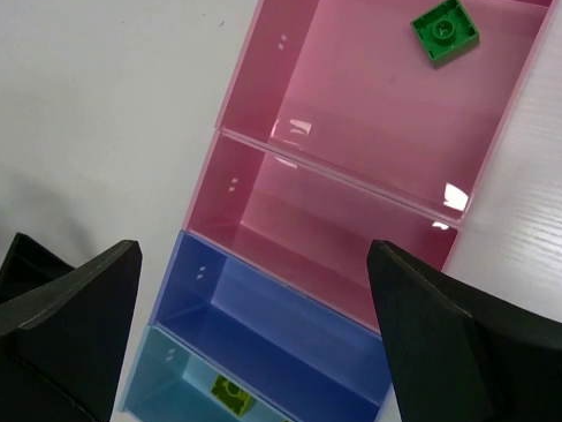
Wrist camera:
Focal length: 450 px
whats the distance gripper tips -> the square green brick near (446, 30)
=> Roughly 0.233 m.
